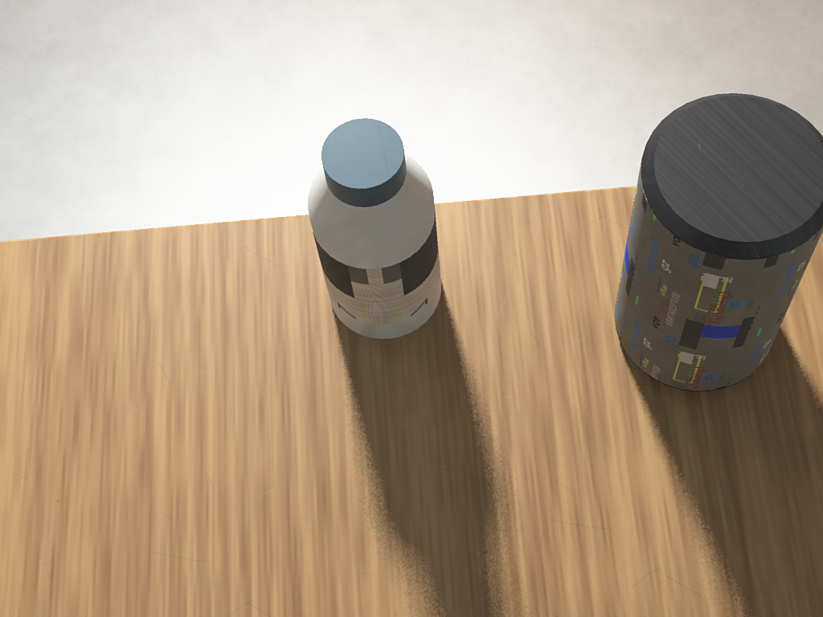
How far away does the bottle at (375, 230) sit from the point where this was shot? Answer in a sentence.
It's about 48.6 cm away.
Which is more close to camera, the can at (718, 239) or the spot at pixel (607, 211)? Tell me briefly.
Looks like the can at (718, 239).
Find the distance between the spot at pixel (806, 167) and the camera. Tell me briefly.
Looks like 44.3 cm.
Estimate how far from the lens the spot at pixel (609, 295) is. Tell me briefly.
56.2 cm.
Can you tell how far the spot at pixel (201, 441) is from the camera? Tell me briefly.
Approximately 54.3 cm.
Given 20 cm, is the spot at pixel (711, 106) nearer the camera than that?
no
